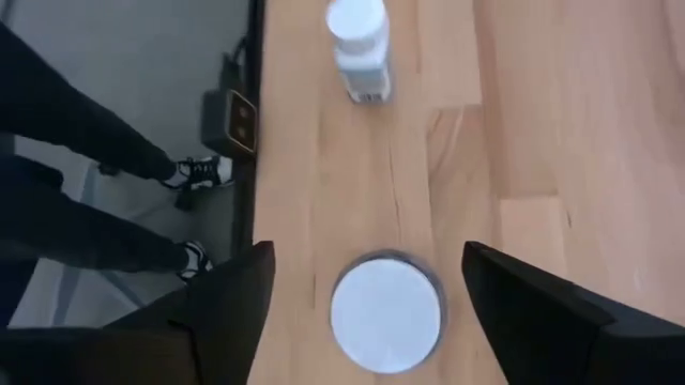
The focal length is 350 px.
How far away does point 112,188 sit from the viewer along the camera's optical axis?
4.291ft

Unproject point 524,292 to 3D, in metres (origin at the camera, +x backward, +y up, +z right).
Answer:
(-0.076, -0.022, 0.041)

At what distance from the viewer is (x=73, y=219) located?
0.79 m

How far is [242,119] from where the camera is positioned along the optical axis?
290mm

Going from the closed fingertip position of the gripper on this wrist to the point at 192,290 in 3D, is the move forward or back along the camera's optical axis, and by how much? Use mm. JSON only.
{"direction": "back", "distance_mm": 38}

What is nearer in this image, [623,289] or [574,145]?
[623,289]

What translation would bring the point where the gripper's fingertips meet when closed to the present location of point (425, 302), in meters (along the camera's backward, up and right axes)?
(-0.044, -0.029, 0.027)

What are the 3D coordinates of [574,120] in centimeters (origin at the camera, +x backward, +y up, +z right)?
(-26.4, 5.7, 18.0)

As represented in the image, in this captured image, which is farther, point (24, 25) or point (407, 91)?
point (24, 25)

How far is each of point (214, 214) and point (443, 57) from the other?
105.3cm

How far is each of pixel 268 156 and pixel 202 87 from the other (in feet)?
4.04

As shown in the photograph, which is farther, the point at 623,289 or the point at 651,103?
the point at 651,103

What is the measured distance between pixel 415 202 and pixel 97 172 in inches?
57.71

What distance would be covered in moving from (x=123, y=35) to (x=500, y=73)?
178.2 centimetres

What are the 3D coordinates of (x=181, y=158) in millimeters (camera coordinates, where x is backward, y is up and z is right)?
(-1318, 137, -600)

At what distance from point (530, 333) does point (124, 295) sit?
51.55 inches

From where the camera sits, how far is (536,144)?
0.27 metres

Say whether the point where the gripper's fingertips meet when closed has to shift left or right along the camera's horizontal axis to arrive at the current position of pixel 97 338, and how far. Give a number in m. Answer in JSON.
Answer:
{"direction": "left", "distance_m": 0.038}

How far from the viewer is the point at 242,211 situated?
30.5 cm

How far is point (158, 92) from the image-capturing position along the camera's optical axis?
56.01 inches

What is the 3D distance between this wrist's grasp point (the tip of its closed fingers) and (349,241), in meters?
0.17

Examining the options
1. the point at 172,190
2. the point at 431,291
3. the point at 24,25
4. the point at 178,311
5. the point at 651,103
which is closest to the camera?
the point at 178,311

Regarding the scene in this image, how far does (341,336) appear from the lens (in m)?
0.16

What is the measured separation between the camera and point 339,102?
12.23 inches

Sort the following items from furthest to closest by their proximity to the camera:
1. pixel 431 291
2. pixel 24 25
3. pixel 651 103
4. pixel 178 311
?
pixel 24 25
pixel 651 103
pixel 431 291
pixel 178 311

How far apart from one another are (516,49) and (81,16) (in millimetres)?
2055

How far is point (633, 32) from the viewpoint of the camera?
0.27 metres
